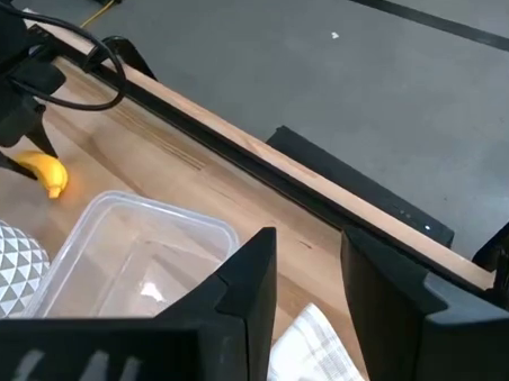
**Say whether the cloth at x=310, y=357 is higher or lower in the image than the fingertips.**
lower

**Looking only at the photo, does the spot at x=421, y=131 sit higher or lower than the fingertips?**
higher

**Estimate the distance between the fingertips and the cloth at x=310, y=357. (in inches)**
approx. 9.4 inches

